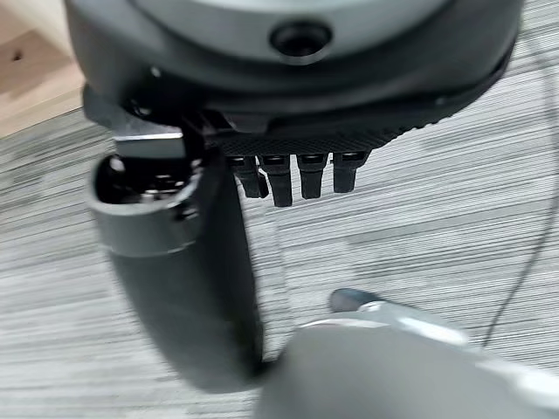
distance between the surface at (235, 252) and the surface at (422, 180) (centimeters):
58.5
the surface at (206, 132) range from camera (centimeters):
6.1
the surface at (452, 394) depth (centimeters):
11.1
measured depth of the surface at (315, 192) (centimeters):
14.9
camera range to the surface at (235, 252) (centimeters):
7.4
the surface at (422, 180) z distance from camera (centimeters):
55.9
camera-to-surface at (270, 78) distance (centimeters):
4.7
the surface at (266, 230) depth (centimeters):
63.4
